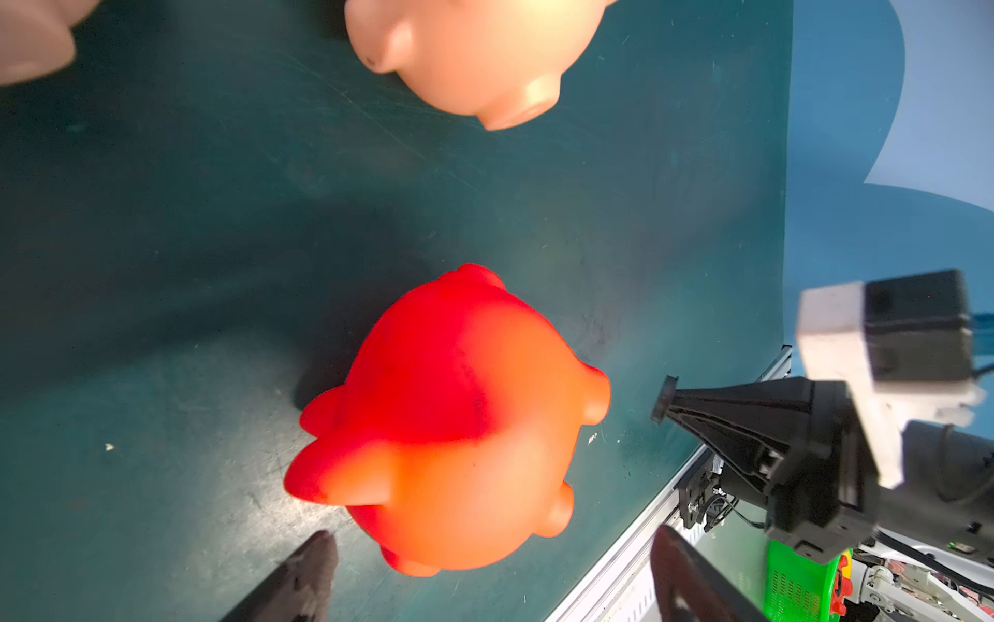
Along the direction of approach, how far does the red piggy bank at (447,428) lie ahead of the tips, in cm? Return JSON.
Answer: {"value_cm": 2.0}
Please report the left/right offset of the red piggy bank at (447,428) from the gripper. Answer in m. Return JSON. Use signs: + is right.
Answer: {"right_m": -0.014}
